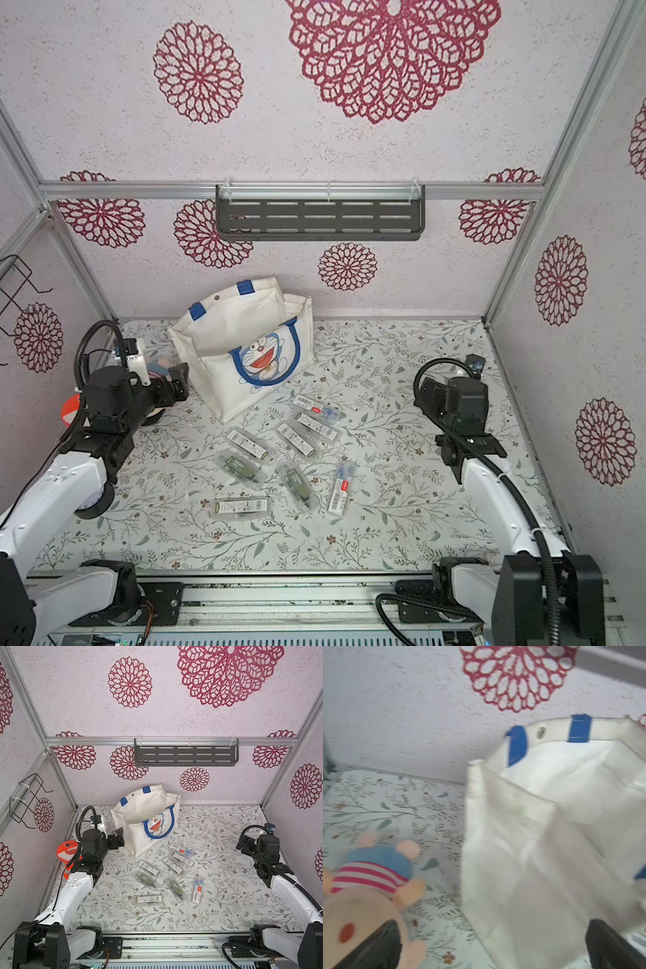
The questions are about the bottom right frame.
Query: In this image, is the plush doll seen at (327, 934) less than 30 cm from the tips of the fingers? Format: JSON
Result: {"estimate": true}
